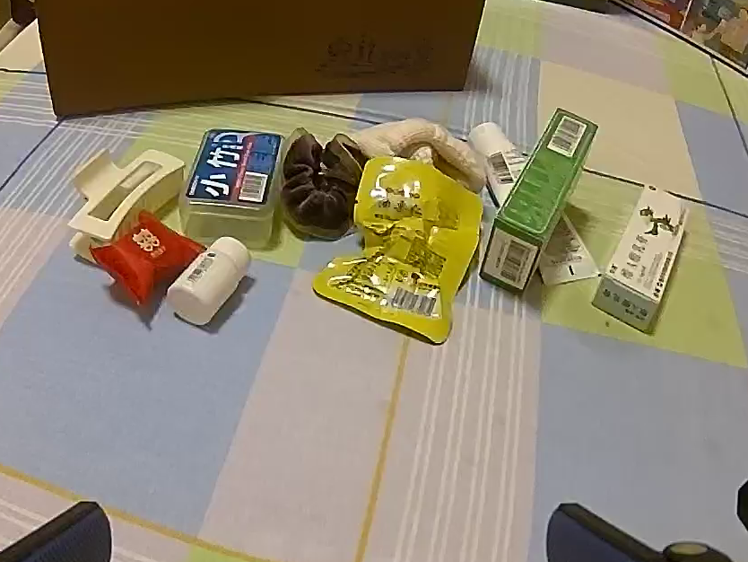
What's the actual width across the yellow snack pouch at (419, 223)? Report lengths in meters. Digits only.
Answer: 0.072
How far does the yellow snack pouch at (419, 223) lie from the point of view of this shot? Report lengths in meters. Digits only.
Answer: 0.382
